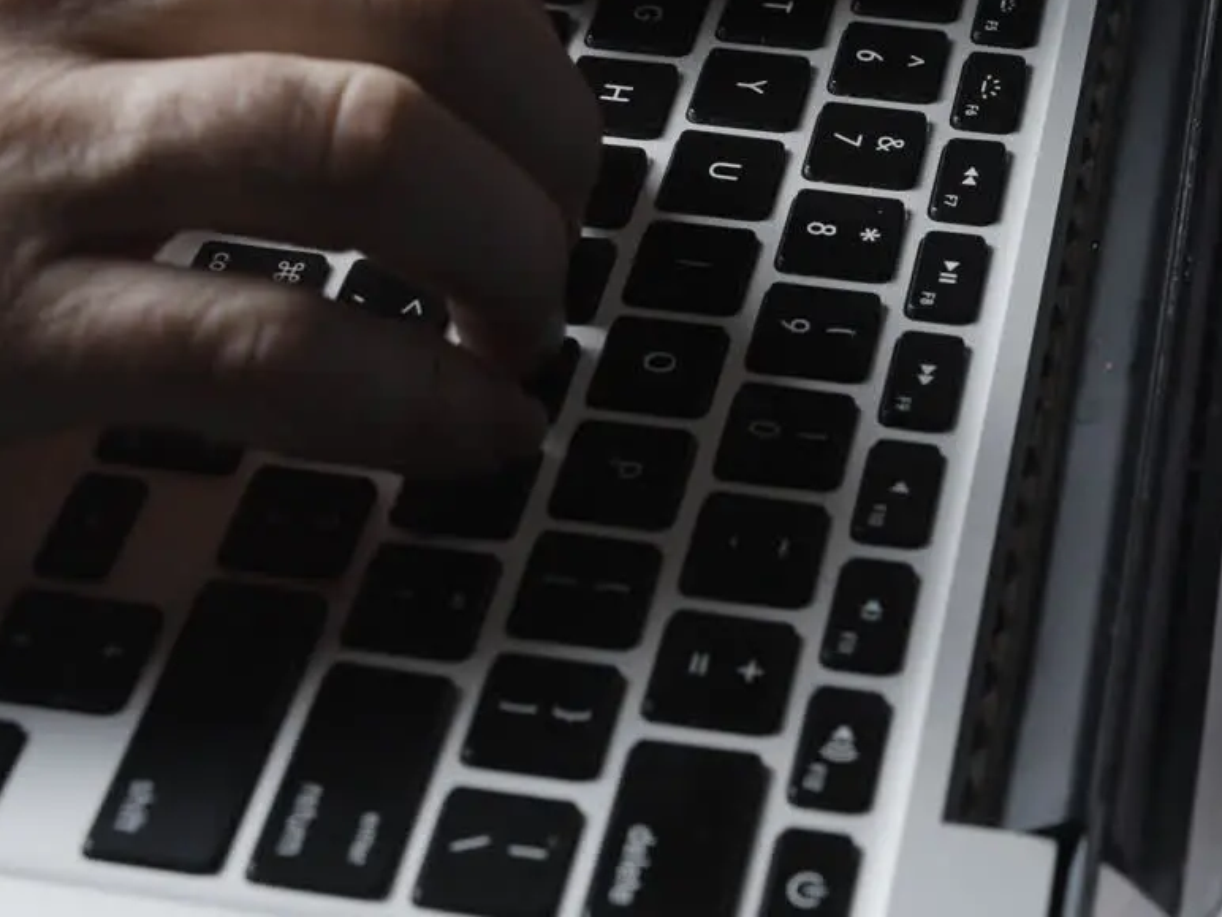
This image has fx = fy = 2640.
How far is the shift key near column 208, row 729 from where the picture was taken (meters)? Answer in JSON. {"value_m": 0.315}
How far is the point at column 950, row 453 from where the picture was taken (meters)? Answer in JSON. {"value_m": 0.346}
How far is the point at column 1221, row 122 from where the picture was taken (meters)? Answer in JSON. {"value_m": 0.400}
